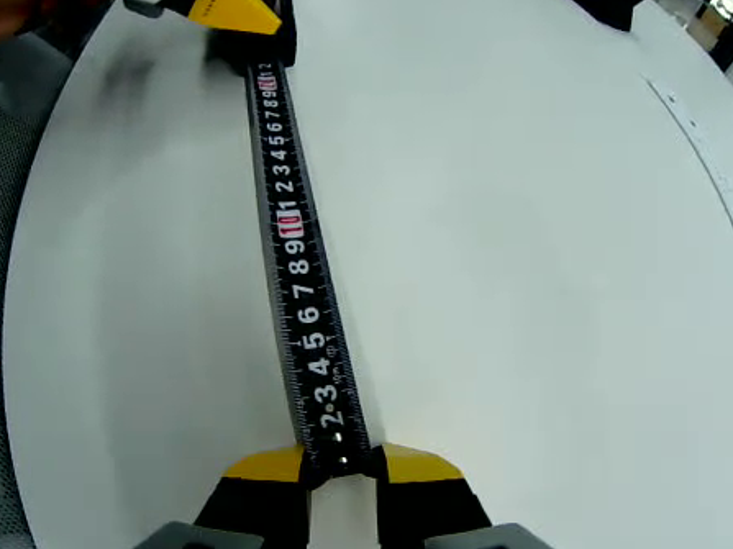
Operator: Locate the numbered blade and estimate the distance from the camera (centimeters).
Robot: x=295, y=259, 13.2 centimetres
Operator: how far away is the spot at pixel x=195, y=164 from the camera in this shot
Report lengths in centimeters.
Robot: Around 16.2 centimetres
Operator: camera to the spot at pixel x=489, y=204 longer than camera to the spot at pixel x=368, y=390? Reply YES or NO.
Robot: YES
